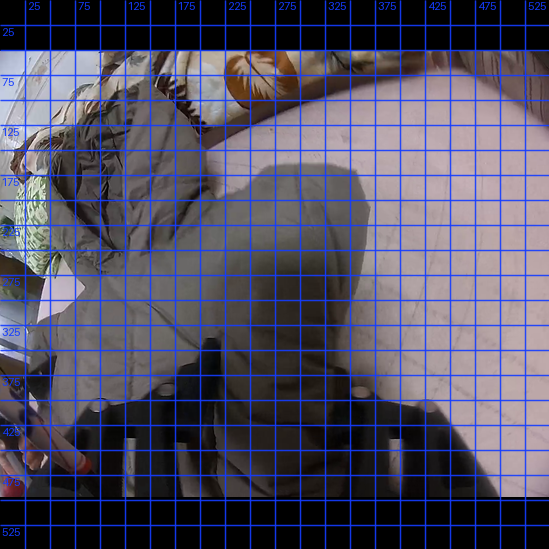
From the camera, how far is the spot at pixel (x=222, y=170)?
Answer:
29 cm
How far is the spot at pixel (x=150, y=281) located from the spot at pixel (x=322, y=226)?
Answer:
15 cm
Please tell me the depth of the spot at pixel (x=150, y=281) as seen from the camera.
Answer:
18 cm
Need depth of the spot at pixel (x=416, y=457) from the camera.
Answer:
5 cm
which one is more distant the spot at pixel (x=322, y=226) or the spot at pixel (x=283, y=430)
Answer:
The spot at pixel (x=322, y=226)
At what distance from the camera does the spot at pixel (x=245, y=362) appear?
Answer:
10 cm
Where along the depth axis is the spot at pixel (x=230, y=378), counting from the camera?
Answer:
10 cm
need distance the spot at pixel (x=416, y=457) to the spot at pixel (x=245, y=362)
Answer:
8 cm
